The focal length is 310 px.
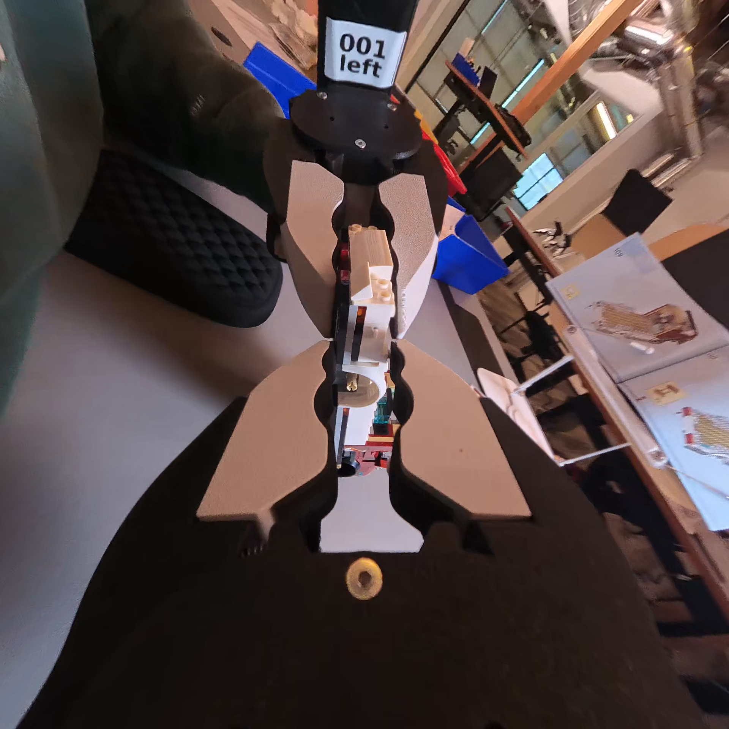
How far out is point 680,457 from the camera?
0.360 meters

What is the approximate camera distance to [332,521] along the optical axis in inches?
9.13

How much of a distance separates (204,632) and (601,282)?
581 mm

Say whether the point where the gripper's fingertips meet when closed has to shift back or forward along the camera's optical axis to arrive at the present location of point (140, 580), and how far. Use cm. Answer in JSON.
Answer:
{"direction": "back", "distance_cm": 9.1}

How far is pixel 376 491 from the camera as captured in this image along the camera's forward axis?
0.273 meters

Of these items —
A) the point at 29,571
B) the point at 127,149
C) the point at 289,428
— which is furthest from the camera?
the point at 127,149

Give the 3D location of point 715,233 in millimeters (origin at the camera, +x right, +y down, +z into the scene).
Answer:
(473, -177, 412)

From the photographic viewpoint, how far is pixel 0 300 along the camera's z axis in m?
0.156

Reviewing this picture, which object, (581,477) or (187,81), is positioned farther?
(581,477)

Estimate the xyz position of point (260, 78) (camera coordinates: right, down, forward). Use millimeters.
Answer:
(-147, -403, 430)

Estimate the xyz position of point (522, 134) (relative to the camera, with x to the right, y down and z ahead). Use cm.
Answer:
(147.3, -214.7, 285.6)

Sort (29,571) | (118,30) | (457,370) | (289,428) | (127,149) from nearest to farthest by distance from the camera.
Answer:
(289,428) < (29,571) < (118,30) < (127,149) < (457,370)

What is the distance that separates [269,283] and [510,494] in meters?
0.281

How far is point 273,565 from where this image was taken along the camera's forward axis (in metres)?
0.051

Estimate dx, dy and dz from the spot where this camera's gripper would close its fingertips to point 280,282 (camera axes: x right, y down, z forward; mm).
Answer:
(-85, -75, 168)

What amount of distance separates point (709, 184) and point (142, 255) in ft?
19.270

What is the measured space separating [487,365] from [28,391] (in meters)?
0.618

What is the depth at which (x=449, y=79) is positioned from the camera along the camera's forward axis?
3.192m

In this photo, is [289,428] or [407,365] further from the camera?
[407,365]

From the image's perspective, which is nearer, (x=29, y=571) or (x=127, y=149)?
(x=29, y=571)

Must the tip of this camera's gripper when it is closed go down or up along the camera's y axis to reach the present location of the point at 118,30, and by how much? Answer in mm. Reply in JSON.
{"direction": "up", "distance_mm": 239}

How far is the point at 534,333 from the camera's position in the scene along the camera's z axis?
7.958 feet

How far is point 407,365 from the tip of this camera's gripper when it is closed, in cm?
3.9

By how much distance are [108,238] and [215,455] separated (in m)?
0.226

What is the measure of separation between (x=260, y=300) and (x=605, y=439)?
73.12 inches

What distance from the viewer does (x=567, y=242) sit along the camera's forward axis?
7.496 feet

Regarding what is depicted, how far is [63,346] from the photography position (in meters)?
0.181
